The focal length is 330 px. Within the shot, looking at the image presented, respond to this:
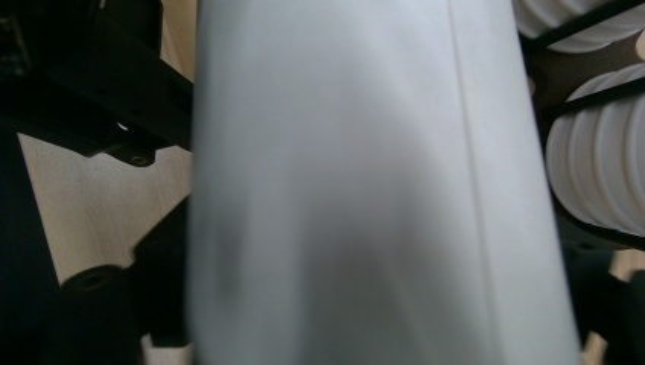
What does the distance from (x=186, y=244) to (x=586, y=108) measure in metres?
0.18

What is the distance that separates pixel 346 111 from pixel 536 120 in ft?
0.54

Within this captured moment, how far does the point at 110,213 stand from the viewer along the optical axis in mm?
174

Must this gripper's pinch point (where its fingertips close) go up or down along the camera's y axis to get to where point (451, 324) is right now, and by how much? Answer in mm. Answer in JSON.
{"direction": "down", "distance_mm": 18}

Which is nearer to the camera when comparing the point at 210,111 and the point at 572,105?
the point at 210,111

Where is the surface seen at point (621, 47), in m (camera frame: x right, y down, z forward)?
(0.163, -0.073, 0.179)

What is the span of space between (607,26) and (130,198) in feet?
0.80

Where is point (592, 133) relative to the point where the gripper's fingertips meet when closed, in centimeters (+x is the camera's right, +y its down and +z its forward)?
(11.7, -2.9, 4.0)

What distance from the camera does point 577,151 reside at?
0.16m

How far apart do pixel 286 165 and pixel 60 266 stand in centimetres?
17.8

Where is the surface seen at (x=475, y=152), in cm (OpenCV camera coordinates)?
(2.8, -0.5, 6.1)

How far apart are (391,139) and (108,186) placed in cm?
16.9

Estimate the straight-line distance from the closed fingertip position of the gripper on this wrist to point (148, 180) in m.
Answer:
0.12

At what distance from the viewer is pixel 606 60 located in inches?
7.04

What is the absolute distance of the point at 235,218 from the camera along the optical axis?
63mm

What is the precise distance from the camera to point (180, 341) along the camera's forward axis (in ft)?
0.25

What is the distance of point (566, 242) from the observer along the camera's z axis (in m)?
0.08

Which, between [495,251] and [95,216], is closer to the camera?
[495,251]

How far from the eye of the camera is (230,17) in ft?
0.23

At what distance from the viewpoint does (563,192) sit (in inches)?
6.78

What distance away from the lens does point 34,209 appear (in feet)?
0.55

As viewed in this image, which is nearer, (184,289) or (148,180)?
(184,289)

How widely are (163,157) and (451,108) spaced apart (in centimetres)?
15.7

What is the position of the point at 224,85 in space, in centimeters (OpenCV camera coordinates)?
(-2.0, -2.0, 6.9)

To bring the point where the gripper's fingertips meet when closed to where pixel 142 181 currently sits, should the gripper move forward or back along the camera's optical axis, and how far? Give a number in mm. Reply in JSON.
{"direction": "forward", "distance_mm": 63}
